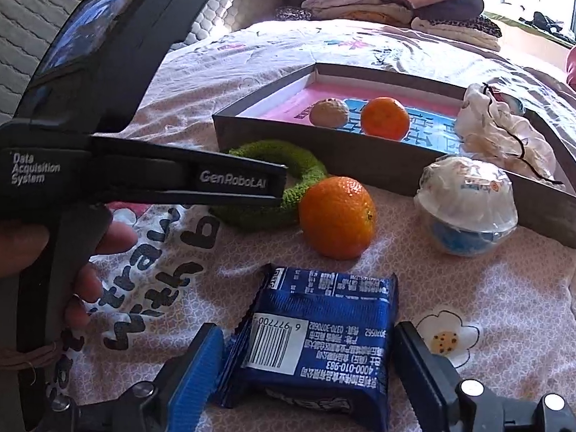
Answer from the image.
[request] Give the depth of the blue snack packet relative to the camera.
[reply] 3.9 in, roughly.
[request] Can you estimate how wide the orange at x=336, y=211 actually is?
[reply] Somewhere near 1.4 in.
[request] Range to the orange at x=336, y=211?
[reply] Close to 5.3 in.
